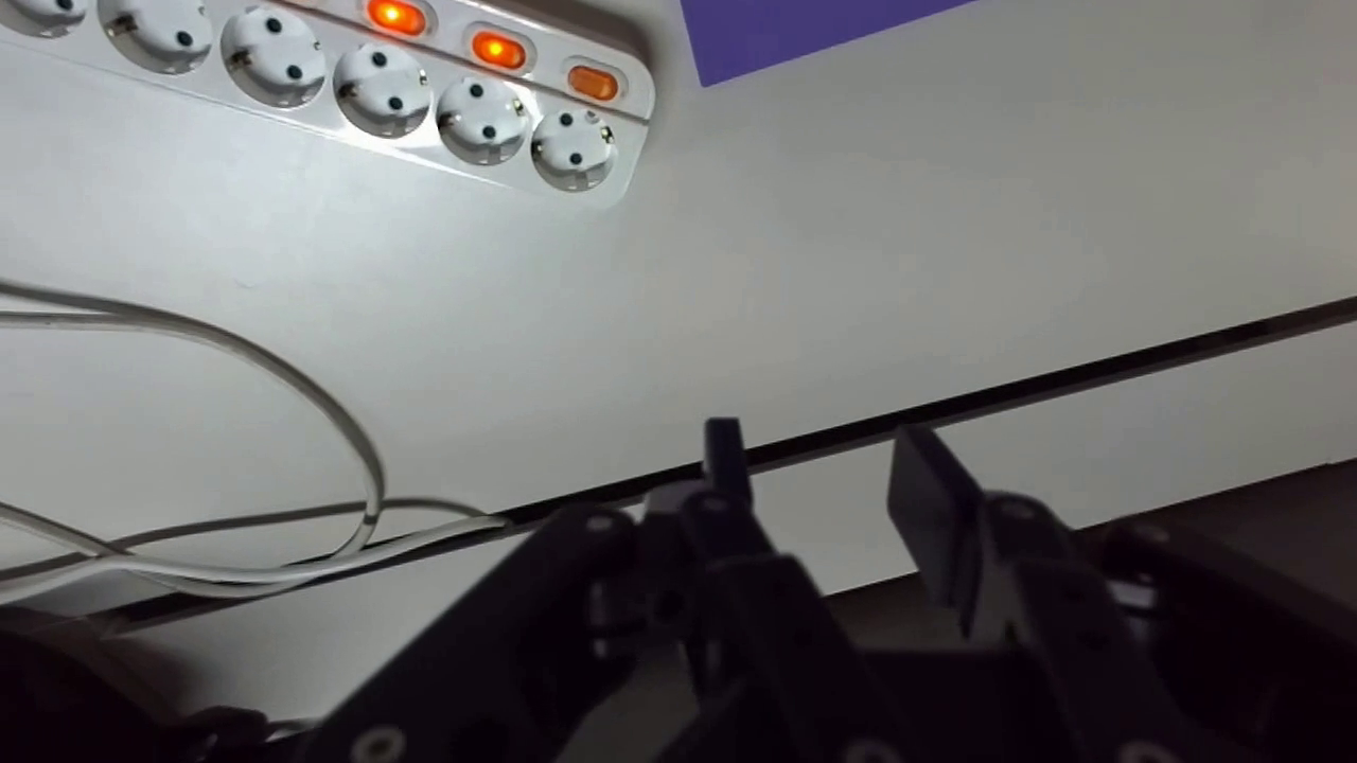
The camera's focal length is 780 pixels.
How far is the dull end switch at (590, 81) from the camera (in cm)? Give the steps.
Real span ≈ 2.3 cm
Edge pixels: (569, 72), (618, 93)
Apparent span = sqrt((618 - 569)^2 + (93 - 72)^2) = 53 px
Depth = focal length * real span / apparent span = 780 * 2.3 / 53 = 33.8 cm
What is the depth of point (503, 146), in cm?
36.4
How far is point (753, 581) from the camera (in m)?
0.099
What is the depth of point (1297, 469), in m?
0.665
